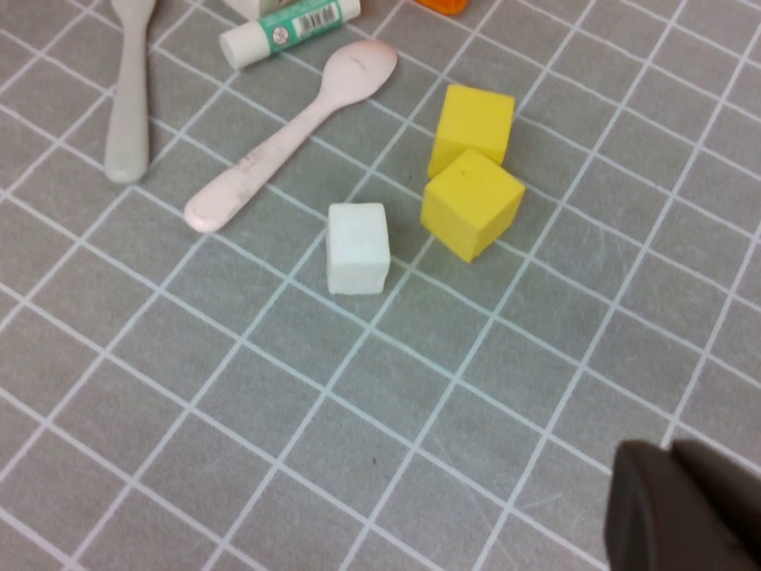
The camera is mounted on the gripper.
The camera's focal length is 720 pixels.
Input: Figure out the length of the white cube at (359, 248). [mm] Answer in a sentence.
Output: At its longest, the white cube at (359, 248) measures roughly 46 mm.
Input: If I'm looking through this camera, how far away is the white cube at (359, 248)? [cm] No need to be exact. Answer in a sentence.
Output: The white cube at (359, 248) sits 34 cm from the camera.
